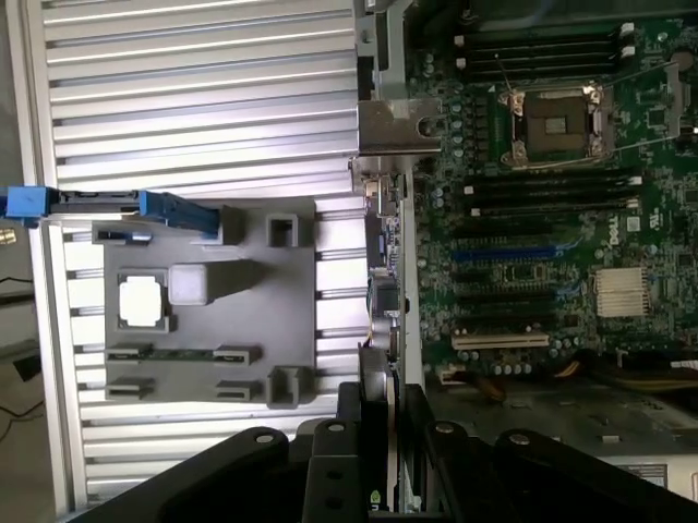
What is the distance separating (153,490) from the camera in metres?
0.080

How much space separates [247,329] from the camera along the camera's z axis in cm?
43.1

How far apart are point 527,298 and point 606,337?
8.4 centimetres

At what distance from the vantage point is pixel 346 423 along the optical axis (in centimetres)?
11.1

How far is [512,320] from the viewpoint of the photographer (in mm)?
402

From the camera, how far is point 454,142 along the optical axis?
0.394 metres

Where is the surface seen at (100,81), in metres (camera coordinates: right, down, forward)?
(-0.256, -0.192, 0.440)

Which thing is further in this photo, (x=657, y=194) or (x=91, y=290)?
(x=91, y=290)

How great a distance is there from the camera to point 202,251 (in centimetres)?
43.3

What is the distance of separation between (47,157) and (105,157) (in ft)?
0.203

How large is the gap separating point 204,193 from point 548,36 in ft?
1.183

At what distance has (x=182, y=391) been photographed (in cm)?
43.1

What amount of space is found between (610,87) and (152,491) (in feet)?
1.514

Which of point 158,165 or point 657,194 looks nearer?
point 657,194

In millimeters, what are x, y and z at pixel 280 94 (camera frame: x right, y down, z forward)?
(-67, -173, 428)

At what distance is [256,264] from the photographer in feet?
1.414
